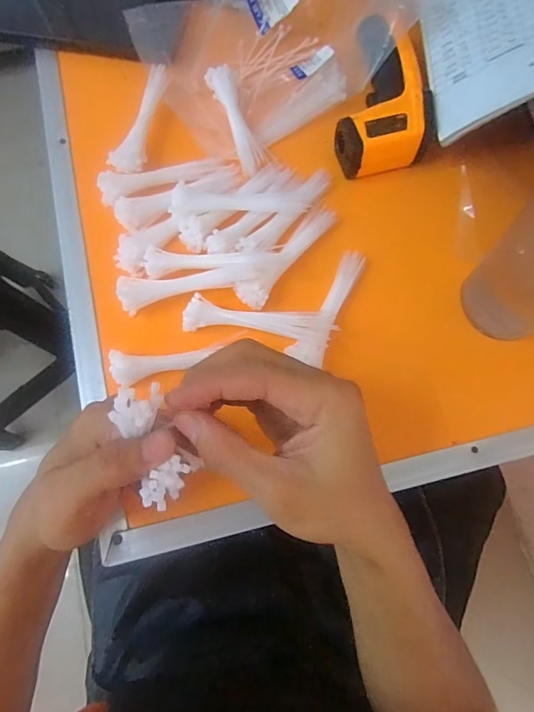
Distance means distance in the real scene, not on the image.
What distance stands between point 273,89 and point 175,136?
9.8cm

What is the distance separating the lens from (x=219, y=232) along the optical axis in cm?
31.7

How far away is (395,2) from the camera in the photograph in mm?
341

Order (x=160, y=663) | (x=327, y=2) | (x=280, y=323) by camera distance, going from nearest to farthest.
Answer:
(x=280, y=323) < (x=327, y=2) < (x=160, y=663)

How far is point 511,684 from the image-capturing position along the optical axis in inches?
46.32

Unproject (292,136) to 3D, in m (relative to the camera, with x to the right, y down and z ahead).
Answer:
(0.021, -0.181, 0.356)

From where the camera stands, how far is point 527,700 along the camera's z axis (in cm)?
112.7

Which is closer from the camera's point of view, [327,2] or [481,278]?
[481,278]

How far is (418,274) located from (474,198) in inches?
2.84

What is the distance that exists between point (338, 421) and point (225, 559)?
1.154 ft

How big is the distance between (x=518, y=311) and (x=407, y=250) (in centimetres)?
9.0

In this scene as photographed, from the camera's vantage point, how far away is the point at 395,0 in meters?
0.341

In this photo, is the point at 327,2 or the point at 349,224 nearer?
the point at 349,224

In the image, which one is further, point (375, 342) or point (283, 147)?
point (283, 147)

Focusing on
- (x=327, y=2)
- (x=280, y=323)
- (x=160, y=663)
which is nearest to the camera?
(x=280, y=323)

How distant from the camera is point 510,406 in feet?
0.988

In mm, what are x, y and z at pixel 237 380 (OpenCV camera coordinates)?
(-13, 11, 191)

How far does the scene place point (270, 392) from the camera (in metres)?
0.193

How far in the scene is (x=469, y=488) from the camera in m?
0.588

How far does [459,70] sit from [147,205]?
0.850 ft

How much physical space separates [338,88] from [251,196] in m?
0.132

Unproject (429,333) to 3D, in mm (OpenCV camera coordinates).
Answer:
(121, -17, 318)

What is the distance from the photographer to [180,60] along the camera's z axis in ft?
1.211
